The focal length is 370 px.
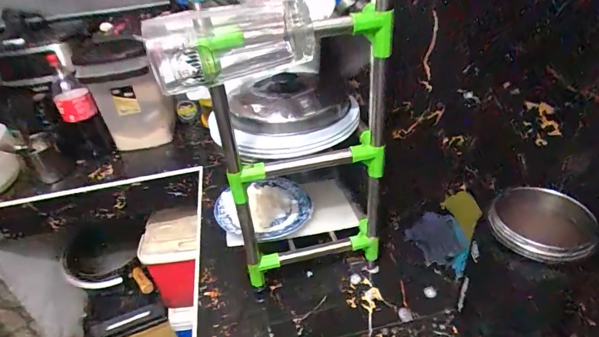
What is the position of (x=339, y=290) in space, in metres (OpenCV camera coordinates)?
(0.076, 0.230, 0.698)

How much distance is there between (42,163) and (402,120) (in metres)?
1.063

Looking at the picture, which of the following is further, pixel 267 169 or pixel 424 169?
pixel 424 169

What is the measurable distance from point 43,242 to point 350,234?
105.3 cm

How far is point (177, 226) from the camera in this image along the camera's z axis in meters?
1.217

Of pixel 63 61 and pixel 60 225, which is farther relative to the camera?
pixel 60 225

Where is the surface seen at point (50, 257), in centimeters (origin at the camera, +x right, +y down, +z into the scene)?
(-86.7, 30.9, 129.8)

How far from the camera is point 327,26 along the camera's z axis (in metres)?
0.441

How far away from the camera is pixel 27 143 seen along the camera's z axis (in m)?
1.126

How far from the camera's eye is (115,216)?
1.196m

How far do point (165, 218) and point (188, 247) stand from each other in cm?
12.0

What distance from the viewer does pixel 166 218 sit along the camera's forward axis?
1212mm

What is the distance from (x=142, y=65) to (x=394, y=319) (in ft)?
2.777

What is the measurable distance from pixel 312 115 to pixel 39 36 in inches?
37.06

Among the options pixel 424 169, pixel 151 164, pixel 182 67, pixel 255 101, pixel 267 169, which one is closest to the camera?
pixel 182 67

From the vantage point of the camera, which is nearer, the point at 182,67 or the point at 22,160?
the point at 182,67

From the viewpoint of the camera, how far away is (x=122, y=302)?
1.425 m

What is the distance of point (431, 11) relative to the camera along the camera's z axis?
0.528m

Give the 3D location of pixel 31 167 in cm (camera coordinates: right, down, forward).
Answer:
(-79.7, -0.2, 110.6)

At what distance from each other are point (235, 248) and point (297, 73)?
1.103ft

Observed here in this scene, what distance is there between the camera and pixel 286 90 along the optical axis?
0.620 metres

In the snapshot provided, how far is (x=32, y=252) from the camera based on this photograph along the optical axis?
4.123ft

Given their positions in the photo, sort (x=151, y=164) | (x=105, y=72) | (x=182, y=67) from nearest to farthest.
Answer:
(x=182, y=67)
(x=105, y=72)
(x=151, y=164)
